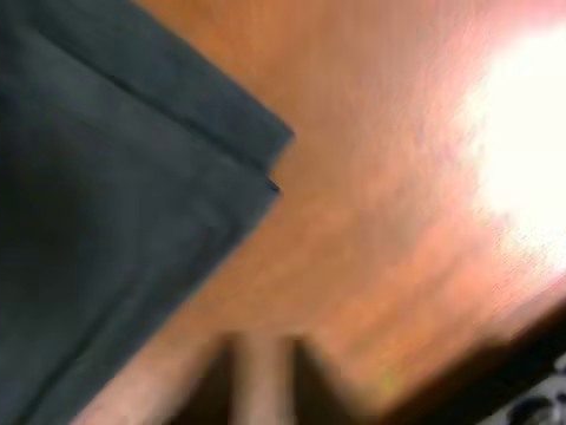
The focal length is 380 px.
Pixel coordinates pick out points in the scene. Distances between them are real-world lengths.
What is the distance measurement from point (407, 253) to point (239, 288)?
95mm

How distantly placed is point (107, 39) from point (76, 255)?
11.7 centimetres

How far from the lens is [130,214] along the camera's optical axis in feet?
0.66

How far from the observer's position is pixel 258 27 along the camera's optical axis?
0.17 meters

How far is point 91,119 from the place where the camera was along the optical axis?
186 mm

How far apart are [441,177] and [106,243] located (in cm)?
18.2

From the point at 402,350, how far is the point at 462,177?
0.354 feet

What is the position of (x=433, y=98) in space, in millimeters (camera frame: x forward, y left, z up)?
(187, -72, 55)

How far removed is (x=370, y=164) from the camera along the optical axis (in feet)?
0.65

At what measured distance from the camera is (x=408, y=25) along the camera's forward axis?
17.6cm

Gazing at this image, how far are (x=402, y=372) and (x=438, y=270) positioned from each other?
7.1cm

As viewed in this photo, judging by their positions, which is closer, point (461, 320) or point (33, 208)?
point (33, 208)

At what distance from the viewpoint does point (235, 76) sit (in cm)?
18.2

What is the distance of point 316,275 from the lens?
217mm

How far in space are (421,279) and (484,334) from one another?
0.06 m

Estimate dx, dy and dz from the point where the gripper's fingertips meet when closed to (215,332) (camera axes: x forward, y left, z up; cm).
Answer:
(13.5, 3.6, -3.8)

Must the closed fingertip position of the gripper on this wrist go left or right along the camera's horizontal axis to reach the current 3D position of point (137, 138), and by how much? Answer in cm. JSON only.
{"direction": "left", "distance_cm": 6.8}

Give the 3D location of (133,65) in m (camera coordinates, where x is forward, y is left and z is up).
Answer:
(0.179, 0.072, 0.071)

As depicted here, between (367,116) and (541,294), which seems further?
(541,294)

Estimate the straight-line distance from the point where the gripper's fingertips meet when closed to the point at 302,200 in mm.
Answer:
117

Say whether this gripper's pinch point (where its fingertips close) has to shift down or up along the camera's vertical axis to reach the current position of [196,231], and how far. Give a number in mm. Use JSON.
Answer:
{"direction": "up", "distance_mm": 24}

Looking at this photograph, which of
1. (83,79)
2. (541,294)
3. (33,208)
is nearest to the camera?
(83,79)

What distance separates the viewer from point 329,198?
0.20 m

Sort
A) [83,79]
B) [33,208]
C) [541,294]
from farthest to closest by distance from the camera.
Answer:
1. [541,294]
2. [33,208]
3. [83,79]

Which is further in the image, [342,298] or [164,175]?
[342,298]

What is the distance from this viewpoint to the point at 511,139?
194 millimetres

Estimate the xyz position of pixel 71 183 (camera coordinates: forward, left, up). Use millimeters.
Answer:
(196, 112, 15)
